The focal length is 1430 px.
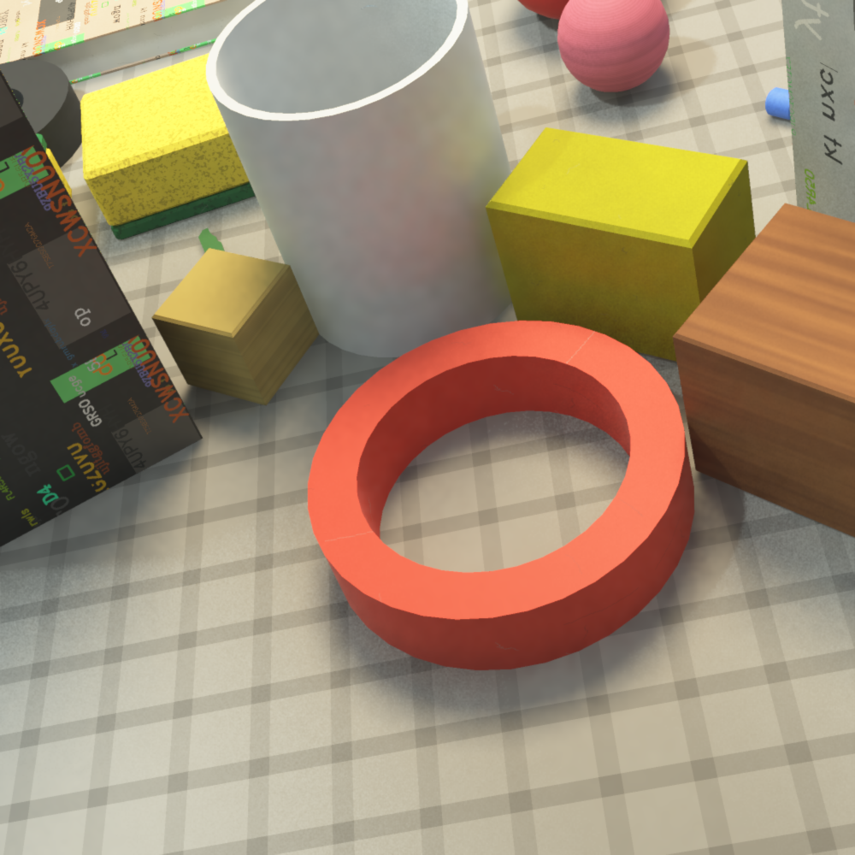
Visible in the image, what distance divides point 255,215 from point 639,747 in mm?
265

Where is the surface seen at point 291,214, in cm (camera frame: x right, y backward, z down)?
(-4.0, -42.5, -6.3)

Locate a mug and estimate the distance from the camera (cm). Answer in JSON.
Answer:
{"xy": [370, 163], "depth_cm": 40.3}

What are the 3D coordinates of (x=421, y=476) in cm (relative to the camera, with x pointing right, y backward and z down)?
(-0.2, -42.3, 1.5)

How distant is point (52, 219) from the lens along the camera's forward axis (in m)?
0.386

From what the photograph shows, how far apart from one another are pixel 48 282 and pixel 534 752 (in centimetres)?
18.3

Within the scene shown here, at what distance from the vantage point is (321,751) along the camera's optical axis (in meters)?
0.370

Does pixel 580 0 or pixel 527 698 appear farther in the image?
pixel 580 0

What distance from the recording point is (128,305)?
41.3 centimetres

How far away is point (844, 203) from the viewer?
1.381 feet

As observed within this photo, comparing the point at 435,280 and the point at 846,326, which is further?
the point at 435,280

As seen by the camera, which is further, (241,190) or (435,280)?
(241,190)

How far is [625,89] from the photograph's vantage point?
513mm

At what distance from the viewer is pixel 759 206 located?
465mm

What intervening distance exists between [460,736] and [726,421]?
106mm

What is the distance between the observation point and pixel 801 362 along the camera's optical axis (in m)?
0.343

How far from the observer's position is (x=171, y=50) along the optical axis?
61.9cm

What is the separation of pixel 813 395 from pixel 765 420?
0.071 feet
